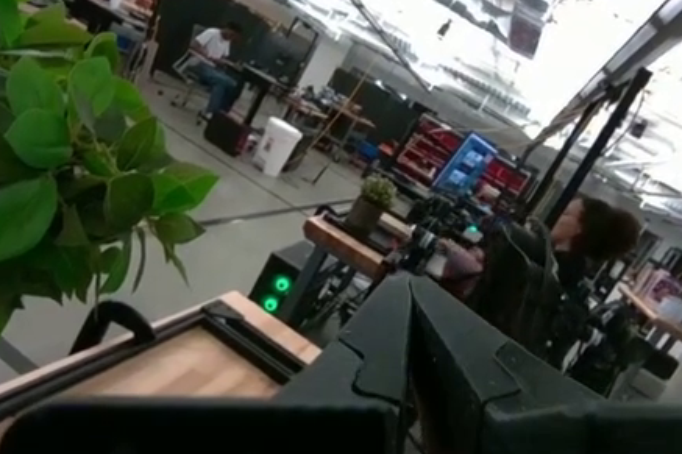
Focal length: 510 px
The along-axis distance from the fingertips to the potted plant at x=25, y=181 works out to 10.8 cm.
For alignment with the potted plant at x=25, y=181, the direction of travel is left.
